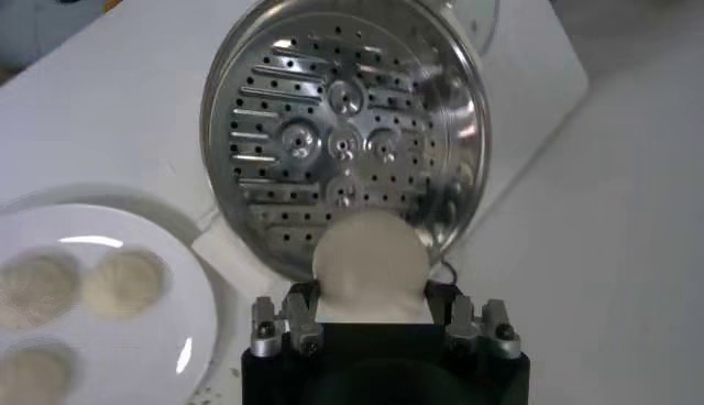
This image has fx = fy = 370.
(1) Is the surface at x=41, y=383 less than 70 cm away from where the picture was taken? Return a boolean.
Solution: True
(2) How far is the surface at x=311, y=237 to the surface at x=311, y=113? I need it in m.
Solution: 0.134 m.
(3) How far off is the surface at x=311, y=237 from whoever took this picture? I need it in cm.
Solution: 40.4 cm.
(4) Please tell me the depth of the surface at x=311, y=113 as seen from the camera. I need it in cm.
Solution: 39.5 cm.
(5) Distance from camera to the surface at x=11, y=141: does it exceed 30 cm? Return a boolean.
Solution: True
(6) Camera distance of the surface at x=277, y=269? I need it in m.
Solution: 0.323 m.
